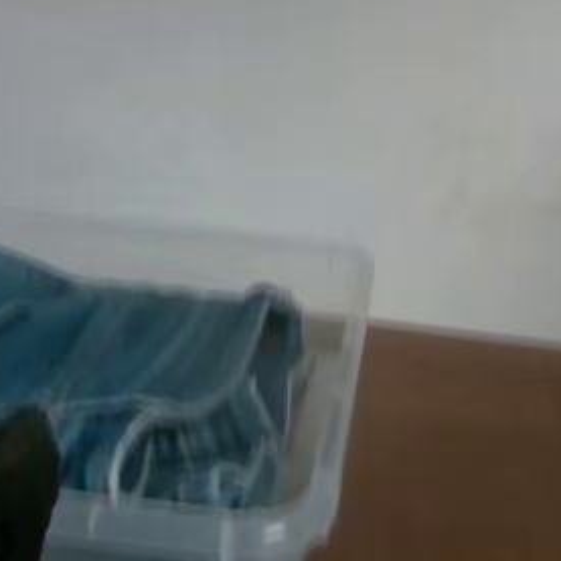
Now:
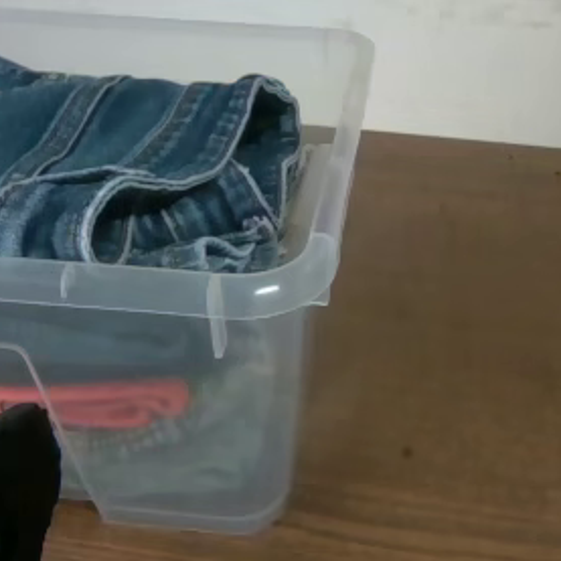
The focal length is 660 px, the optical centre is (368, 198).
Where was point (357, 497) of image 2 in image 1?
out of view
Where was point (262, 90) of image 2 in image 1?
[271, 311]
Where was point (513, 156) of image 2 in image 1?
[505, 354]
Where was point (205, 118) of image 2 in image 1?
[220, 337]
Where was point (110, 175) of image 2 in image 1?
[138, 404]
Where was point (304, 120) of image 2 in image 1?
[309, 326]
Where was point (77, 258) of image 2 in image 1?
[104, 490]
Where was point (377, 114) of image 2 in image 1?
[376, 308]
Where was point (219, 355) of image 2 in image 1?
out of view
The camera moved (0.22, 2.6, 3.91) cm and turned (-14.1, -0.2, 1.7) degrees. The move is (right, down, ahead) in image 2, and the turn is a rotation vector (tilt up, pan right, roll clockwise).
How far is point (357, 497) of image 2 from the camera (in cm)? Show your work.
Match in image 1: out of view, so can't triangulate
Estimated depth ≈ 28.5 cm
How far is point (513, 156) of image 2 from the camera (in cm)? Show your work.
Match in image 1: (505, 354)
Lens distortion: small
Corrected for the turn = (505, 354) rotated by (14.1, 0.2, -1.7) degrees = (506, 185)
Parallax in y = 185 − 156 = 29 px
Pixels from centre = 185 − 198 = -13 px
Depth = (focal length × move down − pixels from centre × move ahead) ÷ parallax = (660 × 2.6 − (-13) × 3.91) ÷ 29 = (1716 − (-50.83)) ÷ 29 = 1766.83 ÷ 29 = 60.9 cm
